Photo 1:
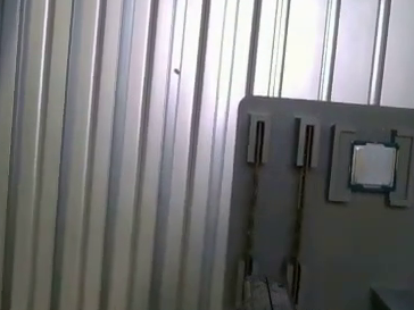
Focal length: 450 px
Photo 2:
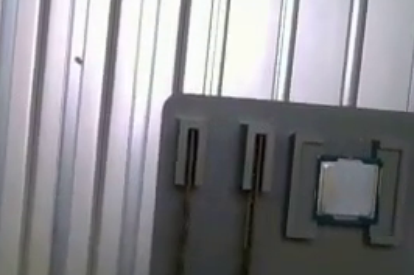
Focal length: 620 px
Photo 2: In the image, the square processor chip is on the right.
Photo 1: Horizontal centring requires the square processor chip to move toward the left.
